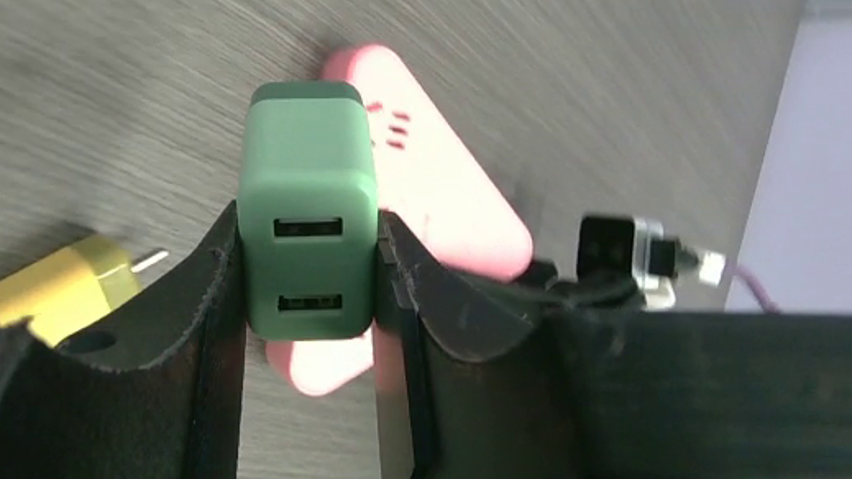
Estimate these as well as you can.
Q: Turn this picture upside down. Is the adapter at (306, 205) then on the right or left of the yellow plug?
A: left
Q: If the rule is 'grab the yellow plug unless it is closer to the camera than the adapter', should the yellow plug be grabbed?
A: yes
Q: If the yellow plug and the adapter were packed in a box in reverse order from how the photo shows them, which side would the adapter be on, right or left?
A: left
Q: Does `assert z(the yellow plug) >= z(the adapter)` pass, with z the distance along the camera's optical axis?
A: yes
